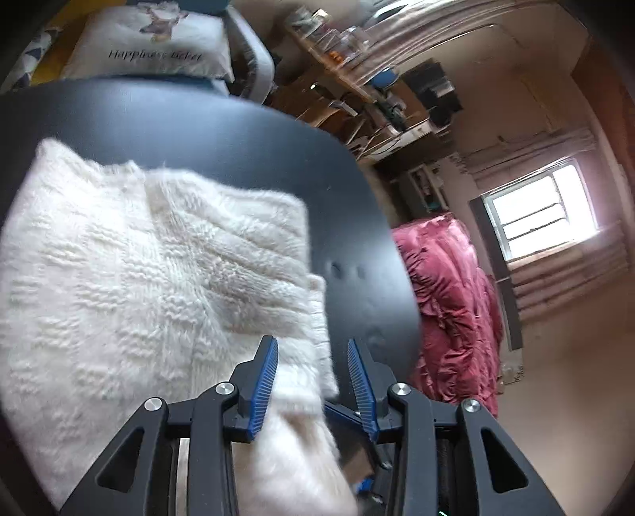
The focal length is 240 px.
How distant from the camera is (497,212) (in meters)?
2.03

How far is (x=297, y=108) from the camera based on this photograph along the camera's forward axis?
3.168 feet

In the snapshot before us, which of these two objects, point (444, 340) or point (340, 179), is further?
point (444, 340)

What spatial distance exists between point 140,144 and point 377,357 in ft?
1.37

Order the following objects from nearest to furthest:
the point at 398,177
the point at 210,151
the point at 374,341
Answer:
1. the point at 210,151
2. the point at 374,341
3. the point at 398,177

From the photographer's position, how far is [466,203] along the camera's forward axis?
2116 millimetres

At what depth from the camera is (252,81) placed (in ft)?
1.50

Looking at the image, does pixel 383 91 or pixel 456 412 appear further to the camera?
pixel 383 91

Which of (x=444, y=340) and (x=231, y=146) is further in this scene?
(x=444, y=340)

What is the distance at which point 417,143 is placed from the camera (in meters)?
2.14

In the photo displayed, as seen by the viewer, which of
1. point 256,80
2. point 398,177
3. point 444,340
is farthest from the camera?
point 398,177

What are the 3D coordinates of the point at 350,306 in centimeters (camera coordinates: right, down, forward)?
(5.4, 4.2, 34.0)

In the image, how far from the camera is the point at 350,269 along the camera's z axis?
1.200 ft

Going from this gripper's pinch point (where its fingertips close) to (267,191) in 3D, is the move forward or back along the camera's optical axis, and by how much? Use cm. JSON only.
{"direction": "forward", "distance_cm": 15.9}

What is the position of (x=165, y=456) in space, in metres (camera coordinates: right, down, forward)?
(-0.044, 0.054, 0.048)

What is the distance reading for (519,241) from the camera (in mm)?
1965

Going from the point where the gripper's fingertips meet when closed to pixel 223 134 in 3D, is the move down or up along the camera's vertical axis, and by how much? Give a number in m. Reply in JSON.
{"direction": "up", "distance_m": 0.219}

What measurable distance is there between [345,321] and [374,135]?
1.65m

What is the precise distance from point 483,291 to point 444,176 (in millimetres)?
1271

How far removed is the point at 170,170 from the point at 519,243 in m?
3.03

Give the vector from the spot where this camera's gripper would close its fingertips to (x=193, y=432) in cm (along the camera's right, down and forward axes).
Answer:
(-3.4, 1.0, -7.7)

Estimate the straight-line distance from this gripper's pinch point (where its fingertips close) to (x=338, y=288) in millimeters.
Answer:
205

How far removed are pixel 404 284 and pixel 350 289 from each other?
20.8 centimetres

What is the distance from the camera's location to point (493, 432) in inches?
1.87

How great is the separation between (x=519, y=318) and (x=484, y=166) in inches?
67.93

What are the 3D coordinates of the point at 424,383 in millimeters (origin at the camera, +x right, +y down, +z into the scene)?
(469, 444, 875)

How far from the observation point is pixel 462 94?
1.68 m
